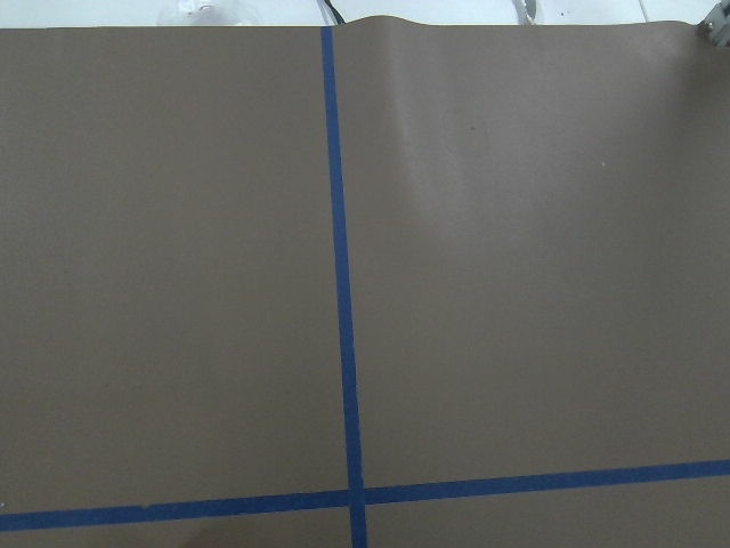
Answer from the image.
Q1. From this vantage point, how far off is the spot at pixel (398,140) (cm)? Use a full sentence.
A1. From the viewpoint of this photo, the spot at pixel (398,140) is 44.3 centimeters away.

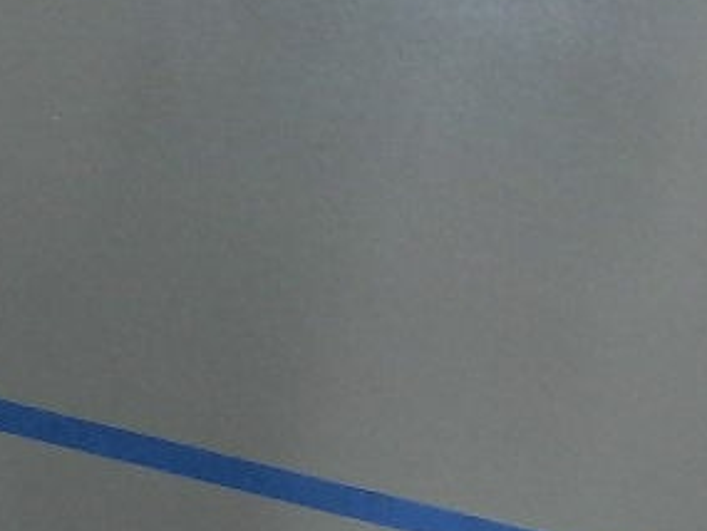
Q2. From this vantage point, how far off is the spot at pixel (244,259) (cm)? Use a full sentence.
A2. From the viewpoint of this photo, the spot at pixel (244,259) is 36.7 centimeters away.

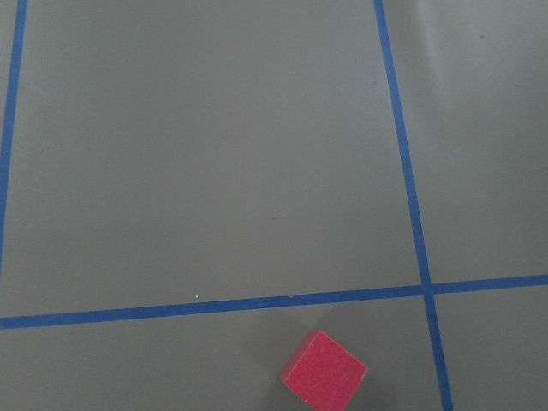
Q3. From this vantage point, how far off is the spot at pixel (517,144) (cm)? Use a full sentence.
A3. From the viewpoint of this photo, the spot at pixel (517,144) is 43.5 centimeters away.

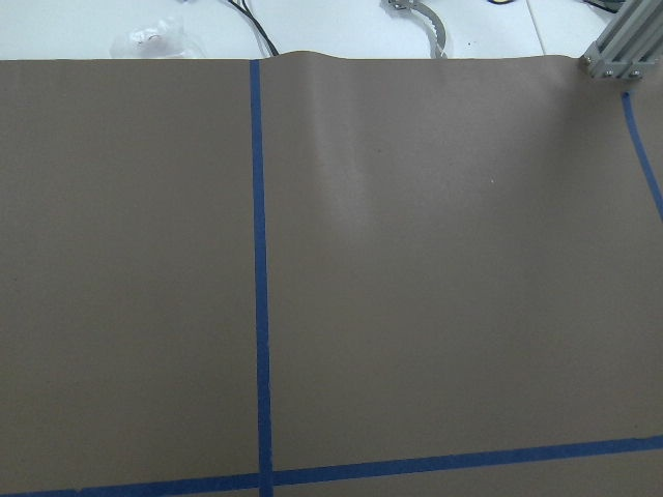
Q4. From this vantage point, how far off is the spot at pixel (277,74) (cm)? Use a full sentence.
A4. From the viewpoint of this photo, the spot at pixel (277,74) is 49.7 centimeters away.

